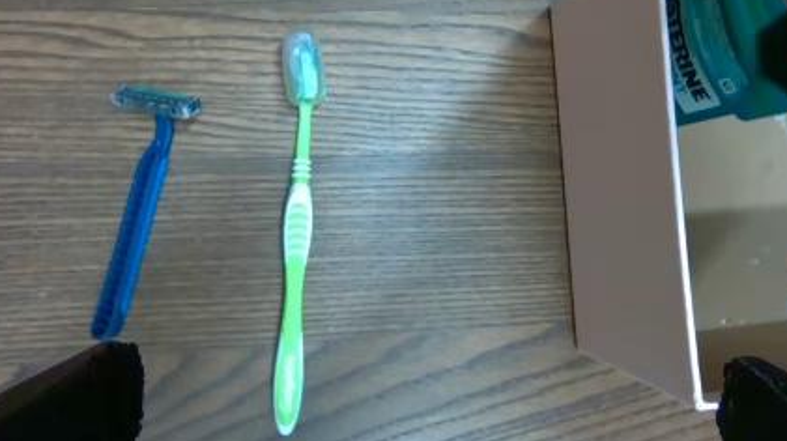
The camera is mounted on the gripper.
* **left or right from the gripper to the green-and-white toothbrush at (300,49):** left
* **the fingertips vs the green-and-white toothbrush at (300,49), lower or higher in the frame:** lower
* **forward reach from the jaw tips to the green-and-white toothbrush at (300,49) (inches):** 8.0
